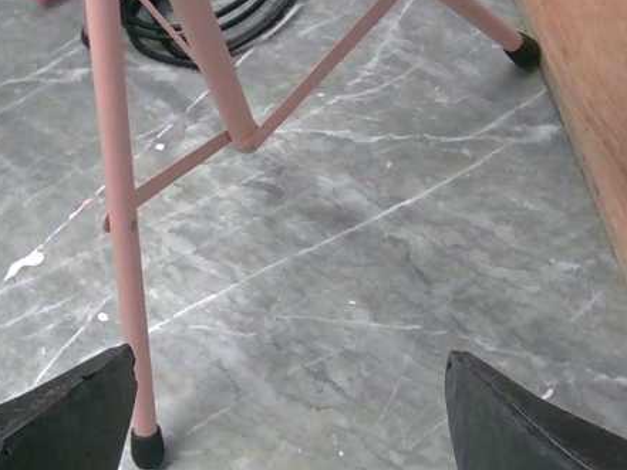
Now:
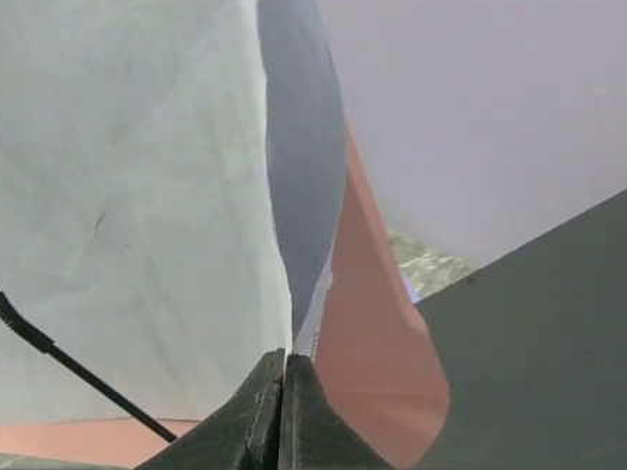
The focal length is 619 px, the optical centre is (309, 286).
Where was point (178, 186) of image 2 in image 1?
out of view
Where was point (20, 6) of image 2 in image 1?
out of view
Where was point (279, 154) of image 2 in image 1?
out of view
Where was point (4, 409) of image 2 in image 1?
out of view
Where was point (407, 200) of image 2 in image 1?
out of view
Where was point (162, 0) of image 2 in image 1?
out of view
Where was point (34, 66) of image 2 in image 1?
out of view
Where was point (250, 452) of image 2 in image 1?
on the gripper
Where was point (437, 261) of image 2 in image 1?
out of view
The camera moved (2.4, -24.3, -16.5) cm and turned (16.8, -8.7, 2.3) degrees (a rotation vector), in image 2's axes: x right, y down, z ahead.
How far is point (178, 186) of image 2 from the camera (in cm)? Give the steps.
Match in image 1: out of view, so can't triangulate
Depth ≈ 16.0 cm
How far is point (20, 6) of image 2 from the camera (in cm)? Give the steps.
Match in image 1: out of view, so can't triangulate
Depth ≈ 14.4 cm
